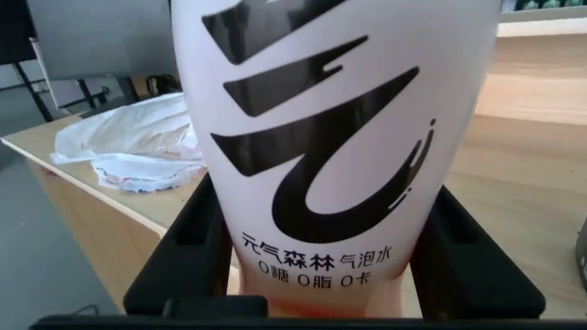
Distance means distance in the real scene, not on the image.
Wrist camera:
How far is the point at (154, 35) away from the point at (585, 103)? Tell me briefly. Roughly 983 millimeters.
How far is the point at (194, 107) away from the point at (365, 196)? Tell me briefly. Roughly 42 millimeters.
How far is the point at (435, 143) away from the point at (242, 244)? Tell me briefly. Roughly 55 millimeters.
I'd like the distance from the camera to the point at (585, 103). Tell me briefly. Around 473 millimeters.
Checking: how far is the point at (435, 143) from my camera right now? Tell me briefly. That's 64 millimeters.
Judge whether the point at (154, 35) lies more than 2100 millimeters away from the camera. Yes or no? no
